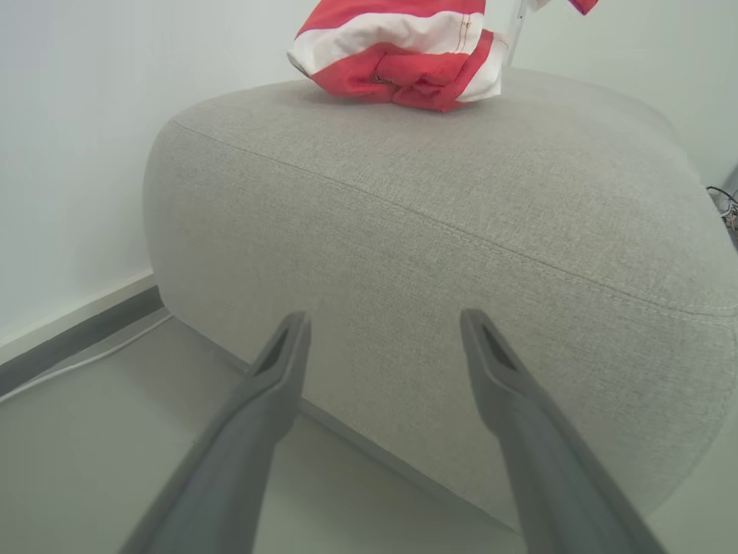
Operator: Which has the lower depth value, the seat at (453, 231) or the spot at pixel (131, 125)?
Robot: The seat at (453, 231) is closer.
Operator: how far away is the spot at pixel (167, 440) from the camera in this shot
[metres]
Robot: 0.456 m, roughly.
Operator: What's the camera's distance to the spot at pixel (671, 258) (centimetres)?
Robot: I'd estimate 22.2 cm.
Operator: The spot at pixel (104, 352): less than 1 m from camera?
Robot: yes
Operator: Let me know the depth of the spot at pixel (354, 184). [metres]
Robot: Looks like 0.283 m.
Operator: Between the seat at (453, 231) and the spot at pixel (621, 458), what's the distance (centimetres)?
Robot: Around 18.4 cm.
